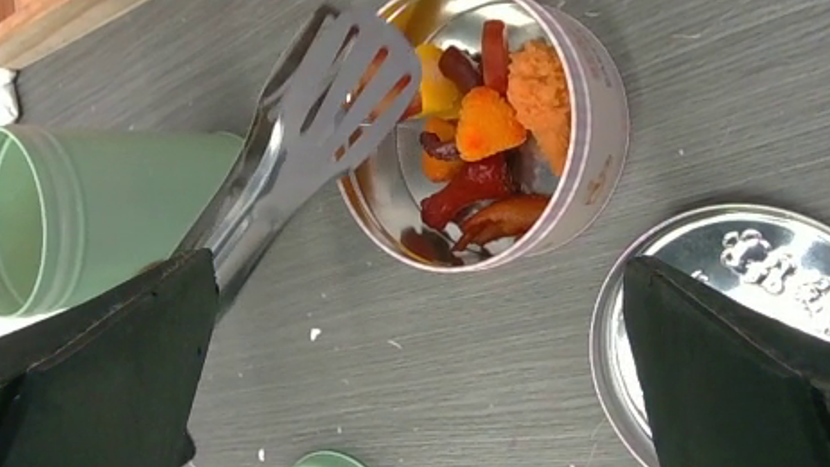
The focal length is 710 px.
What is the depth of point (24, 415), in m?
0.079
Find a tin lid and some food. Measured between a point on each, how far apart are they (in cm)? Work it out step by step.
Tin lid: at (769, 257), depth ≈ 30.6 cm
Food: at (538, 87), depth ≈ 32.0 cm
Gap across the image ≈ 12.5 cm
Depth gap = 32.0 - 30.6 = 1.4 cm
Distance = √(gap across the image² + depth gap²) = √(12.5² + 1.4²) = 12.6 cm
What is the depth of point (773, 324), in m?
0.103
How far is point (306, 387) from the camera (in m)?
0.468
